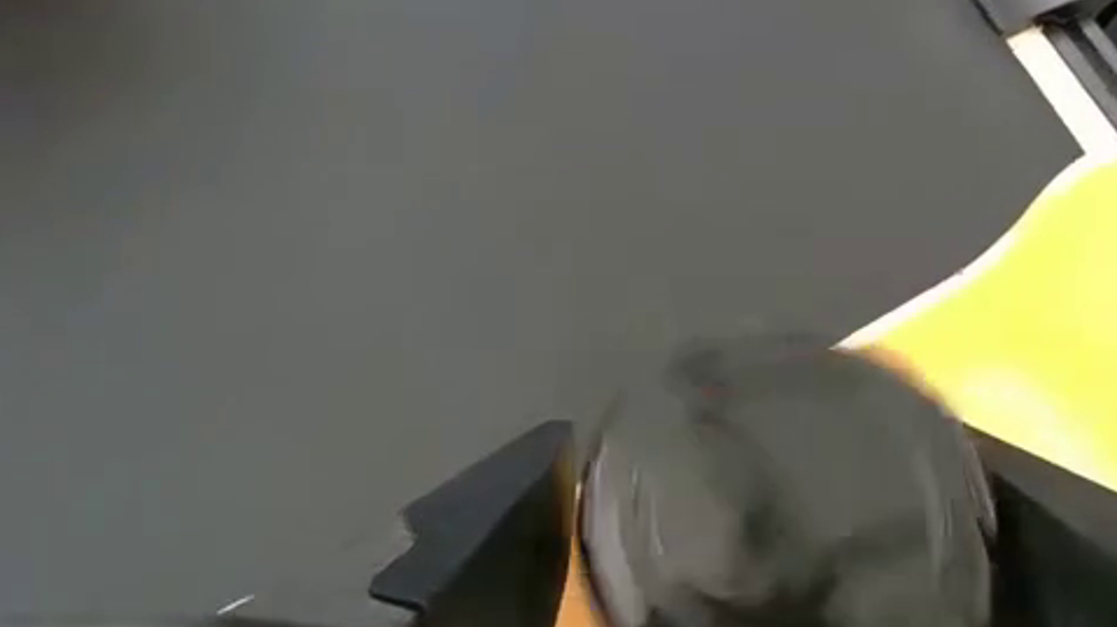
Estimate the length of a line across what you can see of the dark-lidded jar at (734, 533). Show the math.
True size ≈ 4.4 cm
Edge pixels: (581, 533), (992, 533)
Apparent size = 992 - 581 = 411 px
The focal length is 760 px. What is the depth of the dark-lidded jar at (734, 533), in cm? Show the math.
Distance = focal length · true size / apparent size = 760 · 4.4 / 411 = 8.1 cm
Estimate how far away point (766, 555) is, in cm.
7.8
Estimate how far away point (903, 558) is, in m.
0.078
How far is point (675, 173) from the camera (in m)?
0.218
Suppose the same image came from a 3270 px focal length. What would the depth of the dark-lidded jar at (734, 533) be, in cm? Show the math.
Distance = focal length · true size / apparent size = 3270 · 4.4 / 411 = 35.0 cm
